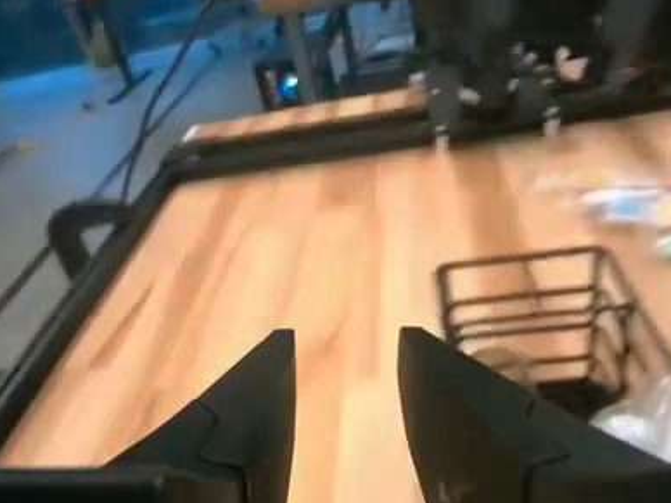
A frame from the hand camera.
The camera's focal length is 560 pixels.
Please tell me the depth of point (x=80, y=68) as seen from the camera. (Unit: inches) Looks like 178.1 inches.
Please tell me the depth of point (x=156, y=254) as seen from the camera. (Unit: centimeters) Looks like 53.0 centimeters.
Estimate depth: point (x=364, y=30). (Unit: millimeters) Approximately 2932 millimeters.
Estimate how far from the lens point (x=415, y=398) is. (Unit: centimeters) The depth is 9.4 centimeters.
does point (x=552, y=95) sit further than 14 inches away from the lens Yep
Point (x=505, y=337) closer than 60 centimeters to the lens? Yep
